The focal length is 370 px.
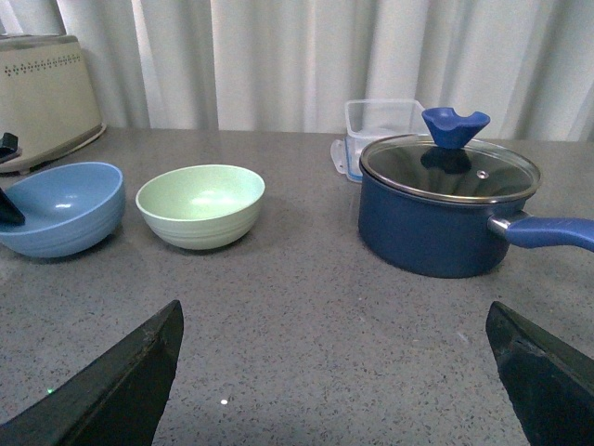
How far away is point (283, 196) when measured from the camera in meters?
0.51

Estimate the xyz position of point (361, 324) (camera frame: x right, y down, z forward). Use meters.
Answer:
(0.053, 0.080, 0.304)

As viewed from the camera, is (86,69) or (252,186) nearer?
(252,186)

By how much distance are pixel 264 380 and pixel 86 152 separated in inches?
23.29

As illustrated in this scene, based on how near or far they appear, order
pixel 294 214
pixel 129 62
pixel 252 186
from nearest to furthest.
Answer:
pixel 252 186
pixel 294 214
pixel 129 62

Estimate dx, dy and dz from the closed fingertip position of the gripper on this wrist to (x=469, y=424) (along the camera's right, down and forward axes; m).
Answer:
(0.101, 0.102, 0.131)

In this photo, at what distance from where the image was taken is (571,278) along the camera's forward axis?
14.00 inches

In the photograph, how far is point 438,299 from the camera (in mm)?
330

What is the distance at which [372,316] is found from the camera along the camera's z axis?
1.023ft

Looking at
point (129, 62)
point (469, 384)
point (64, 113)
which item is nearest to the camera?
point (469, 384)

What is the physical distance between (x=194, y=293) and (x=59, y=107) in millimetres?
494

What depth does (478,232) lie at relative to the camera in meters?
0.32

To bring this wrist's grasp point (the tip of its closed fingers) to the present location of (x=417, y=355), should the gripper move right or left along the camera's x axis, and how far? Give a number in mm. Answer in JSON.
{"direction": "right", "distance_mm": 82}

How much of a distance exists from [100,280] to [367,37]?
0.61m

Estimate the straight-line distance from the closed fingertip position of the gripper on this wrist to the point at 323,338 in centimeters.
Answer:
20.2

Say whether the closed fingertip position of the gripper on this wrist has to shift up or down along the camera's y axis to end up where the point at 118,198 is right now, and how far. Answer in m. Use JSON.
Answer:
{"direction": "up", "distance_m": 0.052}

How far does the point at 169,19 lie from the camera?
670 millimetres

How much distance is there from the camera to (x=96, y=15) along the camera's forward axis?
0.68 m

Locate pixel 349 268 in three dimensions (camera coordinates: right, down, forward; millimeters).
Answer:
(52, 41, 370)

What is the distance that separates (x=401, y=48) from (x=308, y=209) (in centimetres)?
38.1

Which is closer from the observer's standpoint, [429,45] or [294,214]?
[294,214]

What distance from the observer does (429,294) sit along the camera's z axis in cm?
33.6

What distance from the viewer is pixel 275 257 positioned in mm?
384

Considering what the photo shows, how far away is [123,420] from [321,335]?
232mm

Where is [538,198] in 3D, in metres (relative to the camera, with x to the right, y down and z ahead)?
(0.335, -0.040, 0.508)

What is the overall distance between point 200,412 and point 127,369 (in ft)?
0.63
